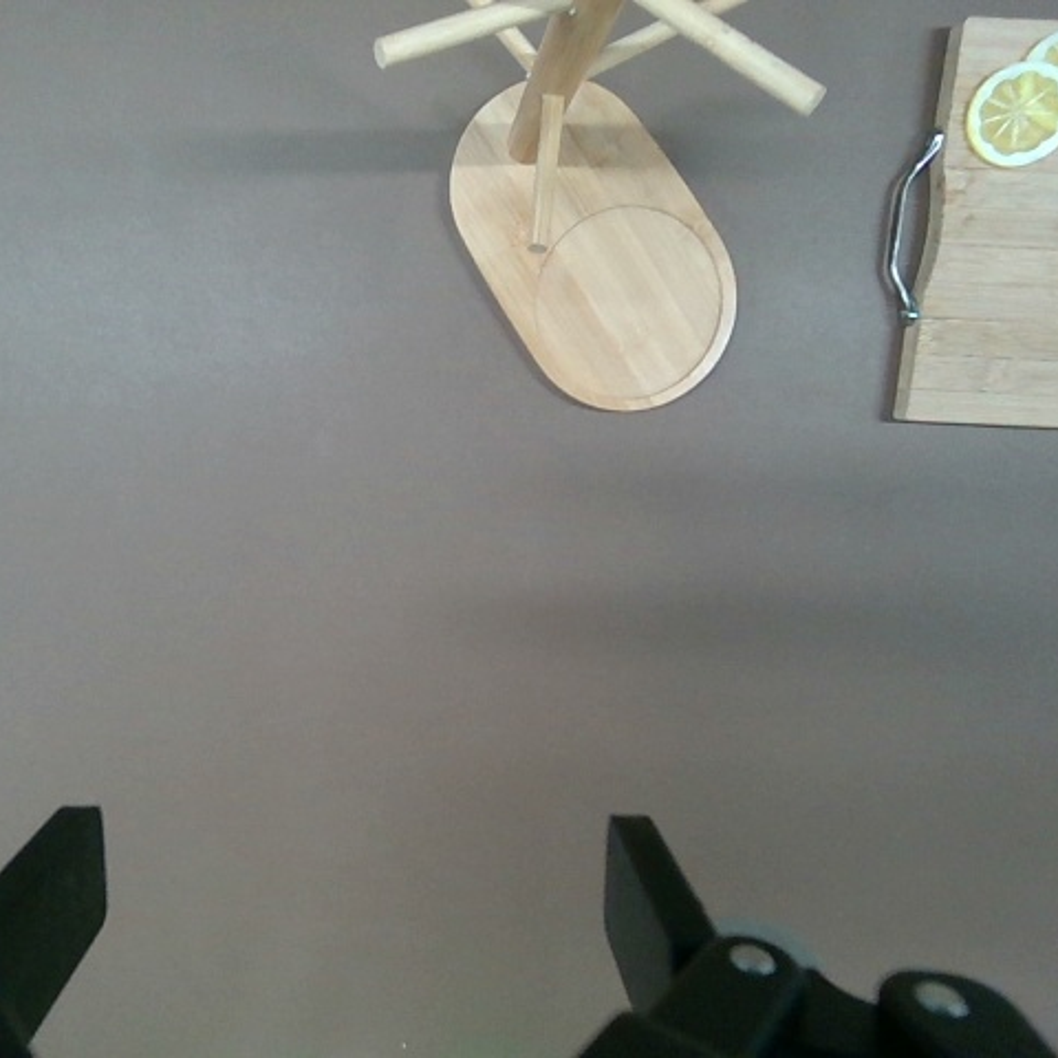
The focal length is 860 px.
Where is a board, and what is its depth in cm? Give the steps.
Position in the image: (620, 309)
Edges: (498, 303), (684, 185)
Size in pixels = sqrt((684 - 498)^2 + (303 - 185)^2) = 220 px
Actual size: about 13.6 cm
Depth = focal length * actual size / size in pixels = 860 * 13.6 / 220 = 53.2 cm
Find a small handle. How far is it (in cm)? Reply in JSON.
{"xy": [911, 309], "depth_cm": 54.0}
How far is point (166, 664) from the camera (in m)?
0.60
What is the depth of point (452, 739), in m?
0.61
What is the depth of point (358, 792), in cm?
61.9
